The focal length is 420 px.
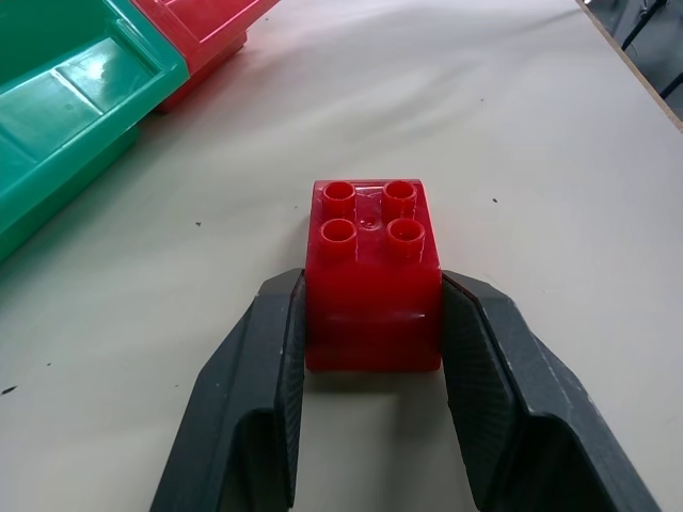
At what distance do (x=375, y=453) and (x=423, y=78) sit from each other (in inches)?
7.56

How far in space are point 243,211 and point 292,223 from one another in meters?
0.024

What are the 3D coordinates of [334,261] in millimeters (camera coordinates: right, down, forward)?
(-1, 1, 97)

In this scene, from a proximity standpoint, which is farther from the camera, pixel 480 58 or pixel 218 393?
pixel 480 58

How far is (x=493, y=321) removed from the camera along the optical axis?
76 millimetres

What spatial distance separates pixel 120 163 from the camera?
176 millimetres

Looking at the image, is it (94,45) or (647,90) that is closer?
(94,45)

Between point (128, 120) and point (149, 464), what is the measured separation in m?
0.120

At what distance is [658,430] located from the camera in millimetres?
84

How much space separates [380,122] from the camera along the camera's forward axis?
0.616 ft

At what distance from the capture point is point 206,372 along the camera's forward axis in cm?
6.9

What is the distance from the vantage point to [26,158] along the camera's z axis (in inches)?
4.68

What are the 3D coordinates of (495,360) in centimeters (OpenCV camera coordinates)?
(2.7, 1.8, 7.1)

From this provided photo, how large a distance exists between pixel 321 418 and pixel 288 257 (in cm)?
4.3

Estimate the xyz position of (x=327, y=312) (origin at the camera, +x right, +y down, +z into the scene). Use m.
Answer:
(-0.003, 0.013, 0.094)

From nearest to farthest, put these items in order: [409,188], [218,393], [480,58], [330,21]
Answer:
[218,393]
[409,188]
[480,58]
[330,21]

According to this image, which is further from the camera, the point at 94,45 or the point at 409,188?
the point at 94,45

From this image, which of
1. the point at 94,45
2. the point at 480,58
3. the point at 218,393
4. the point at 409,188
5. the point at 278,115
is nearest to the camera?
the point at 218,393

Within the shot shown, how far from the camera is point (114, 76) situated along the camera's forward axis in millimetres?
151

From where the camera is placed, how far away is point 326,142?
17.7cm

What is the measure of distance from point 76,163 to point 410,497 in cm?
13.5

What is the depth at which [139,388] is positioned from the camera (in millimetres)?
100

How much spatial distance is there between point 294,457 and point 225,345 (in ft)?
0.086
